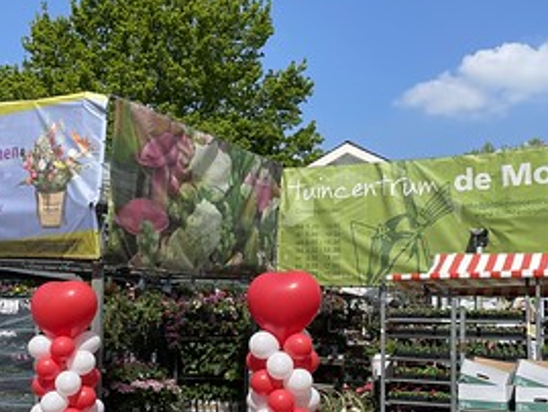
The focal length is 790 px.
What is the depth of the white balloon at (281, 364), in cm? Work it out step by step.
Opposite edges: (280, 351), (280, 380)
Real size ≈ 31.1 cm
Size in pixels = 380 - 351 = 29 px
Depth = focal length × real size / size in pixels = 790 × 31.1 / 29 = 847.2 cm
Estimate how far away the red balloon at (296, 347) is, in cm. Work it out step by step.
Opposite edges: (282, 346), (313, 346)
Real size ≈ 32.7 cm
Size in pixels = 313 - 282 = 31 px
Depth = focal length × real size / size in pixels = 790 × 32.7 / 31 = 833.3 cm
